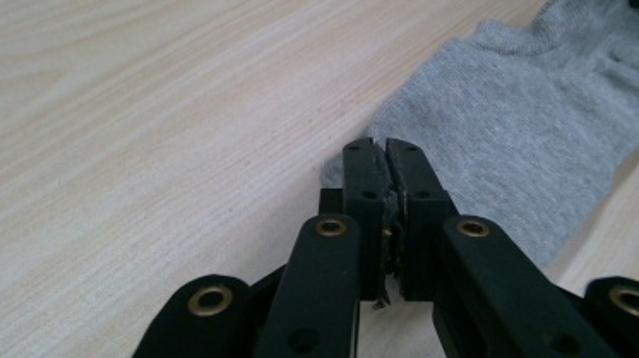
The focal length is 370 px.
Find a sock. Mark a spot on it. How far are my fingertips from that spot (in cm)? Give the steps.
Where the fingertips would meet: at (379, 177), depth ≈ 11.4 cm
Sock: at (533, 134), depth ≈ 14.2 cm
Forward = object depth − fingertip depth = 14.2 − 11.4 = 2.8 cm
Right of the fingertips ≈ 6.2 cm
Down from the fingertips ≈ -1.4 cm
Distance = √(forward² + right² + down²) = √(2.8² + 6.2² + (-1.4)²) = 6.9 cm
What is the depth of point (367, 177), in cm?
8.6
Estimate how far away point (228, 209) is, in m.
0.133
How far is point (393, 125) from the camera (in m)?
0.134
